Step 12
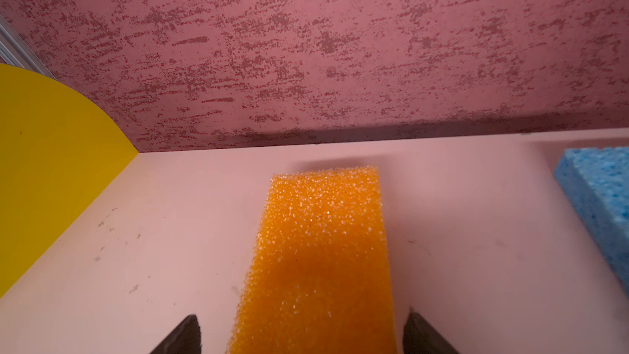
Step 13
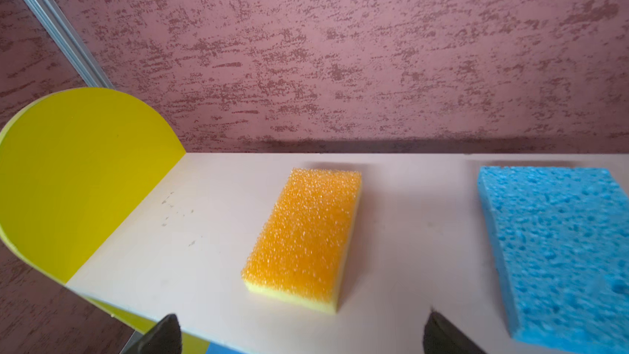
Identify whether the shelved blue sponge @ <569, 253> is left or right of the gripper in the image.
right

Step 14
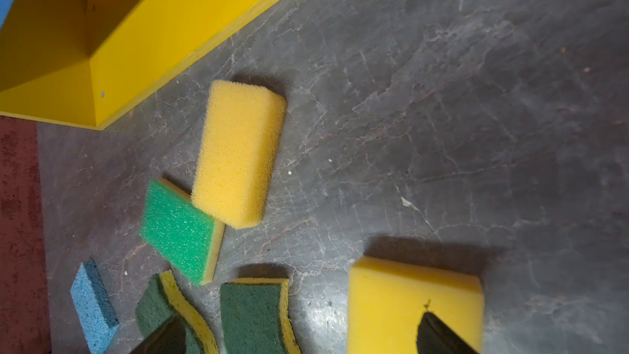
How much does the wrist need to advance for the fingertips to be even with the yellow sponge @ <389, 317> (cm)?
4

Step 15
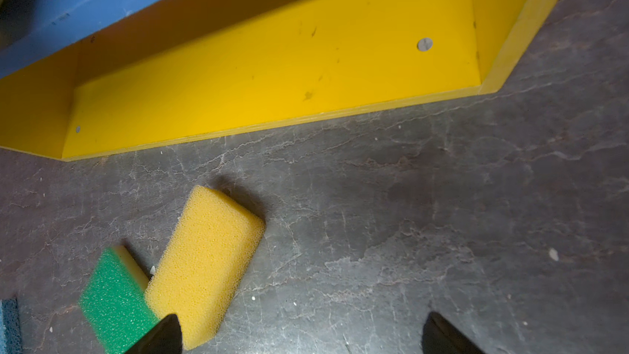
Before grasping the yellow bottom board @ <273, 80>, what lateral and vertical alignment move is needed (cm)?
left 2, up 7

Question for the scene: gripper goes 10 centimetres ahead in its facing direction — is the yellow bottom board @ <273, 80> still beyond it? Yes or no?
yes

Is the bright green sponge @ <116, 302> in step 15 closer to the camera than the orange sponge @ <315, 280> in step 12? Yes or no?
no

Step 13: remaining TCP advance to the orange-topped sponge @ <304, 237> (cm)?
9

